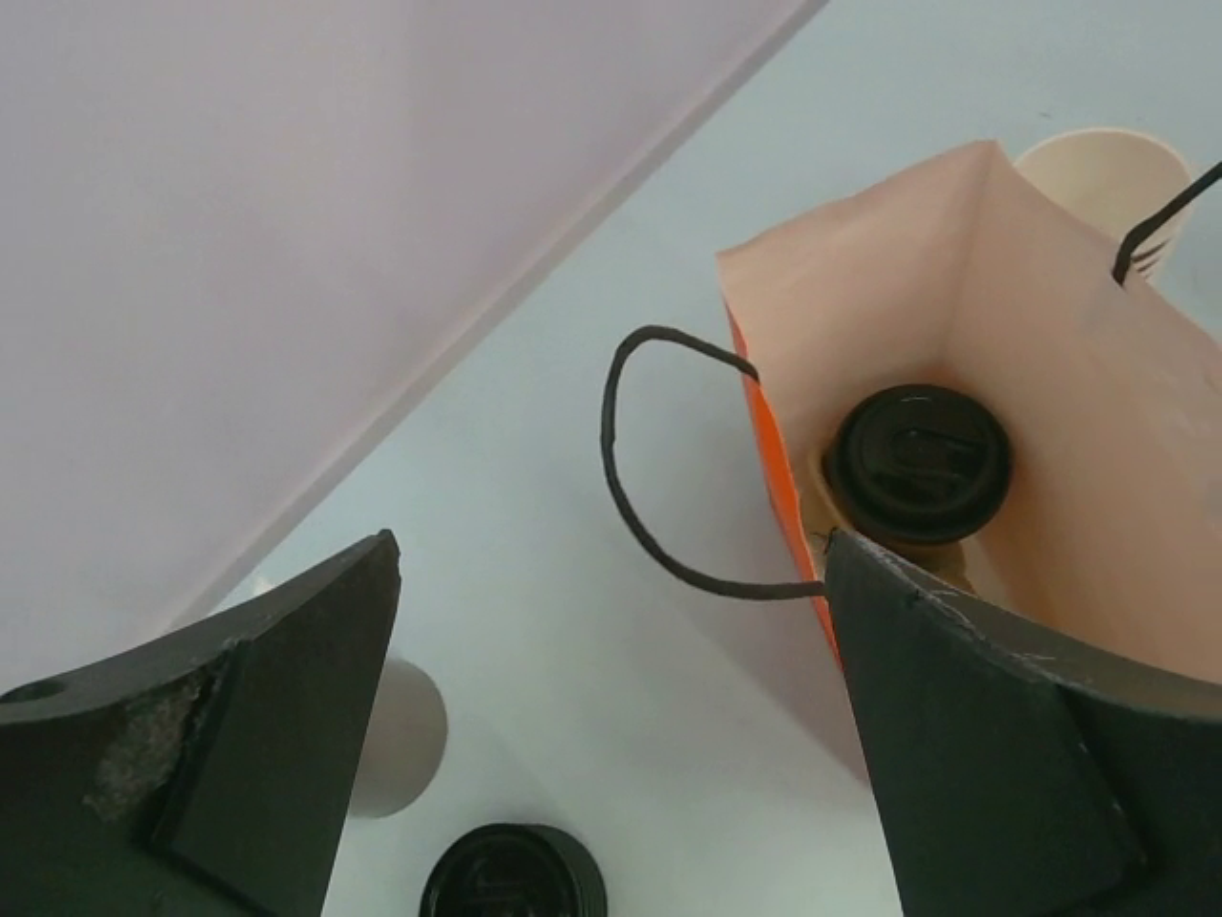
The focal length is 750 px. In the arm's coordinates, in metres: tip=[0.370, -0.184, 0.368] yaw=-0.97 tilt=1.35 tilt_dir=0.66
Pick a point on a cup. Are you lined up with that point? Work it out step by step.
Cup: pixel (1114, 176)
Going straight down, the gripper lands at: (782, 741)
Offset right in the image ~ 0.226 m
Offset up in the image ~ 0.278 m
Image right, in the arm's axes = (cos(yaw), sin(yaw)) = (cos(-0.97), sin(-0.97)) = (0.565, -0.825)
Image up, in the arm's axes = (-sin(yaw), cos(yaw)) = (0.825, 0.565)
Move = offset right * image right + offset up * image up = 0.226 * (0.565, -0.825) + 0.278 * (0.825, 0.565) = (0.357, -0.029) m
New position = tip + move = (0.370, -0.184) + (0.357, -0.029) = (0.727, -0.213) m
Distance to move = sqrt(0.357**2 + (-0.029)**2) = 0.358 m
Lined up (within 0.02 m)? 0.358 >= 0.02, so no
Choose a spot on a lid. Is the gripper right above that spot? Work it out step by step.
Lid: pixel (506, 870)
Going straight down, the gripper lands at: (782, 741)
Offset right in the image ~ -0.151 m
Offset up in the image ~ -0.069 m
Image right, in the arm's axes = (cos(yaw), sin(yaw)) = (cos(-0.97), sin(-0.97)) = (0.565, -0.825)
Image up, in the arm's axes = (-sin(yaw), cos(yaw)) = (0.825, 0.565)
Move = offset right * image right + offset up * image up = -0.151 * (0.565, -0.825) + (-0.069) * (0.825, 0.565) = (-0.142, 0.086) m
New position = tip + move = (0.370, -0.184) + (-0.142, 0.086) = (0.228, -0.098) m
Distance to move = sqrt((-0.142)**2 + 0.086**2) = 0.166 m
Lined up (within 0.02 m)? 0.166 >= 0.02, so no
